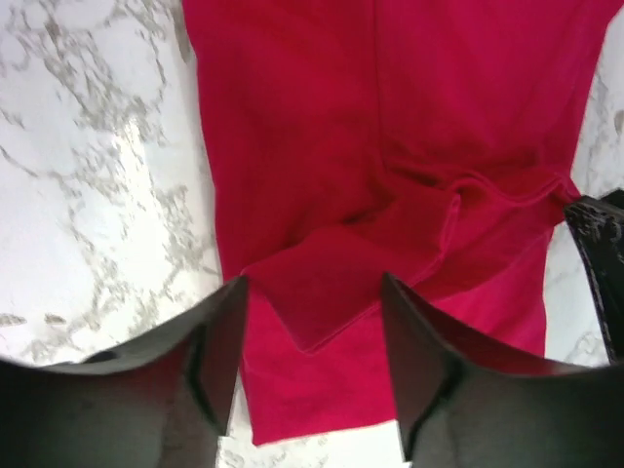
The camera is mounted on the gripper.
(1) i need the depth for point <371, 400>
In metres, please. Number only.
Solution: 0.240
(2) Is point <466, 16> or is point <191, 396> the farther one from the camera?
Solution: point <466, 16>
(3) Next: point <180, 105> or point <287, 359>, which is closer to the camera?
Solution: point <180, 105>
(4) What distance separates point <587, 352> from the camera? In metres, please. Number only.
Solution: 0.314
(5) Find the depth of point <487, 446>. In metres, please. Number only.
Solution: 0.061
